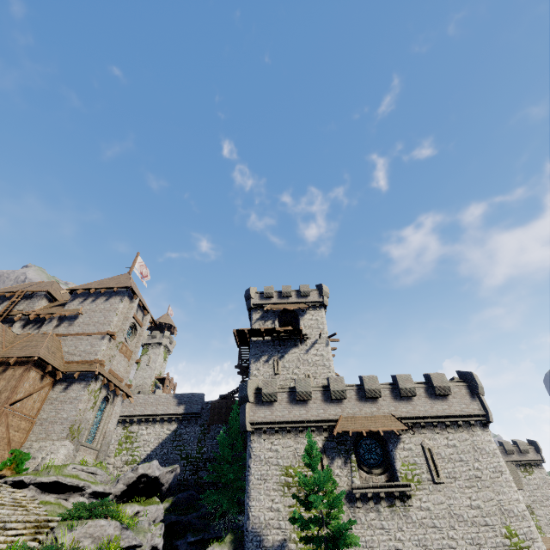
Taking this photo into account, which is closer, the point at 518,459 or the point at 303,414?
the point at 303,414

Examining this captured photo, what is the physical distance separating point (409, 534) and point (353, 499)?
3836mm

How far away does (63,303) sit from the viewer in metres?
29.6

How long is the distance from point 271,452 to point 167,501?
16369 millimetres

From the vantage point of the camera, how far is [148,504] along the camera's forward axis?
851 inches

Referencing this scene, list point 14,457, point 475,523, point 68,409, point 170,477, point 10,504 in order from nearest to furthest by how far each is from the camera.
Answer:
point 10,504
point 14,457
point 475,523
point 68,409
point 170,477

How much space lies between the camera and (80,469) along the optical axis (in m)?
19.2

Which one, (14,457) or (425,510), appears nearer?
(14,457)

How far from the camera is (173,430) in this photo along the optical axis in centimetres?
3516

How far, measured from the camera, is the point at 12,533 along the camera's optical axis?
10484mm

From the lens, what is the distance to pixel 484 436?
22062 millimetres

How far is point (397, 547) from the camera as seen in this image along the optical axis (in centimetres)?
1808

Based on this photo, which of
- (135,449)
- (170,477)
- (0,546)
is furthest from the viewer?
(135,449)

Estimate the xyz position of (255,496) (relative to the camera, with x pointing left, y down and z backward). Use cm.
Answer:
(141, 1618, -2011)

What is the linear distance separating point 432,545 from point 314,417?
10459mm

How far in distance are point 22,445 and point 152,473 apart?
949 centimetres

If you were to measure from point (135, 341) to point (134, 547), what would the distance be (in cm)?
1918

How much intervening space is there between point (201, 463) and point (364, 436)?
71.5 feet

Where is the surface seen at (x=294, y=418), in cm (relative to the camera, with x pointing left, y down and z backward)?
(-162, 1202, -2311)

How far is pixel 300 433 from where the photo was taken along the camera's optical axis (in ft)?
74.2

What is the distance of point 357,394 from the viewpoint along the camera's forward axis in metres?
24.2

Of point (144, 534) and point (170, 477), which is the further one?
point (170, 477)

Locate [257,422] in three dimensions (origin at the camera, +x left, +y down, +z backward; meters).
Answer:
(1.47, 12.31, -22.97)
